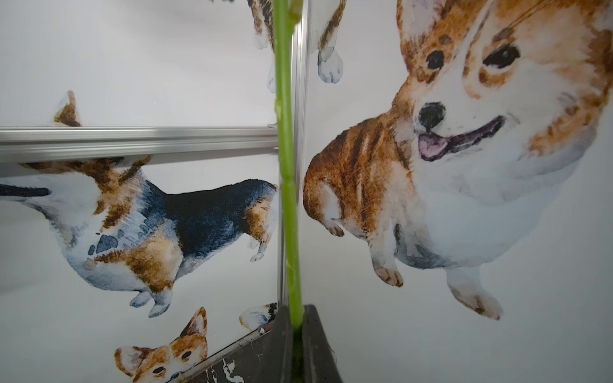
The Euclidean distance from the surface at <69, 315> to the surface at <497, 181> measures 54.8 centimetres.
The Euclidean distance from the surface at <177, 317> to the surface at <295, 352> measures 43.3 centimetres.
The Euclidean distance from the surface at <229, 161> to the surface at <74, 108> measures 19.1 centimetres.
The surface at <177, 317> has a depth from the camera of 40.0 centimetres.
